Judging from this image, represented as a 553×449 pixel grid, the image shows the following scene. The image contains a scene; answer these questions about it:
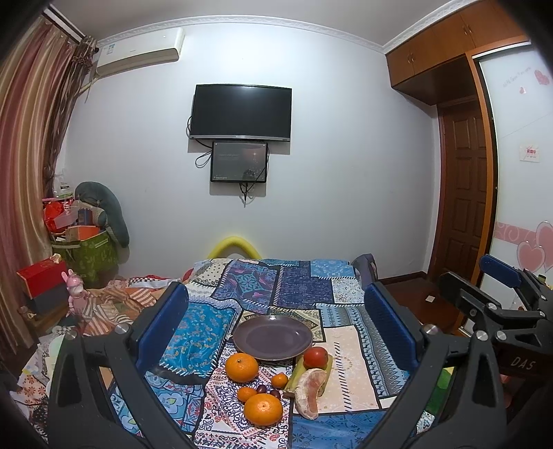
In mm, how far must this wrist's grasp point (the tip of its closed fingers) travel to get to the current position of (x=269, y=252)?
1541

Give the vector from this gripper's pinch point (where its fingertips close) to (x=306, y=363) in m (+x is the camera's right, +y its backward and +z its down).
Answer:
(0.058, -0.215, 0.240)

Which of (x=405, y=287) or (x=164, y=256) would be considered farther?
(x=405, y=287)

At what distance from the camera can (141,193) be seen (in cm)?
138.2

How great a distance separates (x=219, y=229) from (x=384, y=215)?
1.462 meters

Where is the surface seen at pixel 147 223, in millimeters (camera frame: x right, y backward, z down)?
(-1006, -1427, 9)

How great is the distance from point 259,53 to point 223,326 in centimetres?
188.6

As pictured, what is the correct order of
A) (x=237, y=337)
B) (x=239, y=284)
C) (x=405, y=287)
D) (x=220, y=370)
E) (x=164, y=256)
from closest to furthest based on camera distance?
(x=220, y=370) → (x=237, y=337) → (x=239, y=284) → (x=164, y=256) → (x=405, y=287)

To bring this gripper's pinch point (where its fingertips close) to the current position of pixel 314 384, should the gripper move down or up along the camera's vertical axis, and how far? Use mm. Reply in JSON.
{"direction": "down", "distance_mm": 256}

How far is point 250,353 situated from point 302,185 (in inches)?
53.73

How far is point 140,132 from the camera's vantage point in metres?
1.299

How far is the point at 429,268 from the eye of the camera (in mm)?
1961

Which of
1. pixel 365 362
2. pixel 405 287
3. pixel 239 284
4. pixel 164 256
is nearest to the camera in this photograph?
pixel 365 362

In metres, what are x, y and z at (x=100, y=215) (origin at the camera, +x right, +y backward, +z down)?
(-1.286, -1.154, -0.057)

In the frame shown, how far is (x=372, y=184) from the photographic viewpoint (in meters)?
1.726

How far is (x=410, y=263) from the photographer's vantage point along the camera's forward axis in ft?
6.581

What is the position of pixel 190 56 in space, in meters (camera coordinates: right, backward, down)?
(-0.720, -1.248, -1.381)

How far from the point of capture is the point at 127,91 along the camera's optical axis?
1.193m

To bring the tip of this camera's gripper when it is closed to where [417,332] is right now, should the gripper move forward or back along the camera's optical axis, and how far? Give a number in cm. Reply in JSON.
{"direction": "back", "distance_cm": 6.4}

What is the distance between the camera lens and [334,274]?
32.38 inches

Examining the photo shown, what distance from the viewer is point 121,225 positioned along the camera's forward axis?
4.254 feet

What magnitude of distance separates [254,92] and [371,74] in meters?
1.208

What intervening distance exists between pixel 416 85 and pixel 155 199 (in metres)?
2.542

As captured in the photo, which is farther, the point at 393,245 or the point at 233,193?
the point at 393,245

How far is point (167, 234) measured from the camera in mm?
1475

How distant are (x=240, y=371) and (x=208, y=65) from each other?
74.41 inches

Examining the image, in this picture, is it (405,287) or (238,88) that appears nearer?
(238,88)
